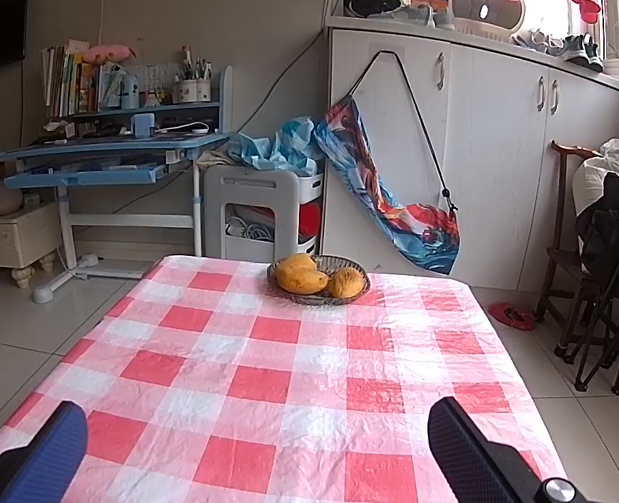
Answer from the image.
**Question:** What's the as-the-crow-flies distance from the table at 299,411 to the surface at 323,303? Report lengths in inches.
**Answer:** It comes to 9 in.

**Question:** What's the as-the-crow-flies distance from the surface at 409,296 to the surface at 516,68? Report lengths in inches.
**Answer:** It comes to 45 in.

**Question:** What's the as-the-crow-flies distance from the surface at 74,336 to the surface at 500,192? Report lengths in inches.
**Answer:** It comes to 61 in.

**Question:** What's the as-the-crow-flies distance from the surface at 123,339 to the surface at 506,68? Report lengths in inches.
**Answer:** It comes to 57 in.

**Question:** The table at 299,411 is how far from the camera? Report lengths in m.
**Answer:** Depth: 0.36 m.

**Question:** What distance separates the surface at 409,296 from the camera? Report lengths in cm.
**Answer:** Somewhere near 61 cm.

